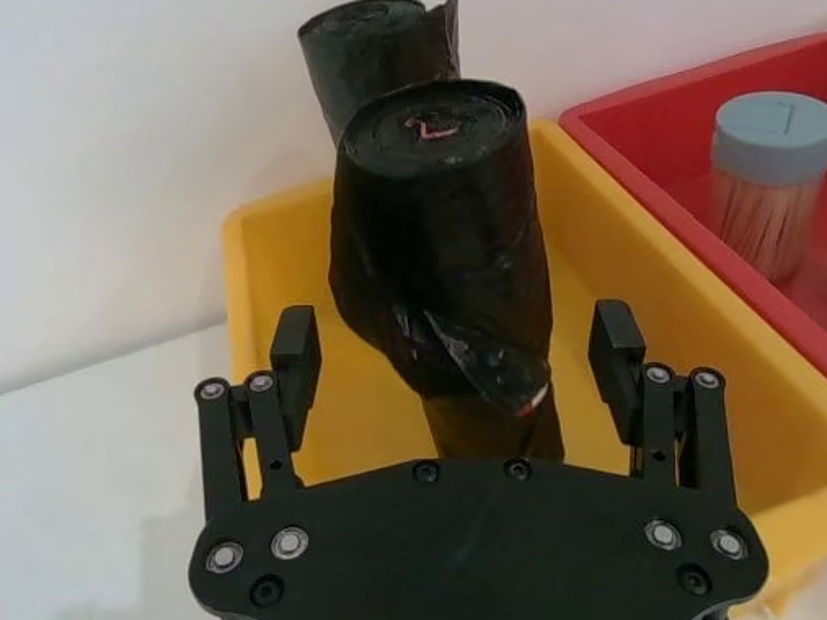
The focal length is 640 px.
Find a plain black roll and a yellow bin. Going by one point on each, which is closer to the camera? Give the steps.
Plain black roll: pixel (367, 48), depth ≈ 22.8 cm
Yellow bin: pixel (800, 480), depth ≈ 20.3 cm
Comparison: 20.3 < 22.8
Closer: yellow bin
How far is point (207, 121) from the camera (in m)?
0.295
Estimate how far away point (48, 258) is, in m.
0.308
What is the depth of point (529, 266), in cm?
17.4
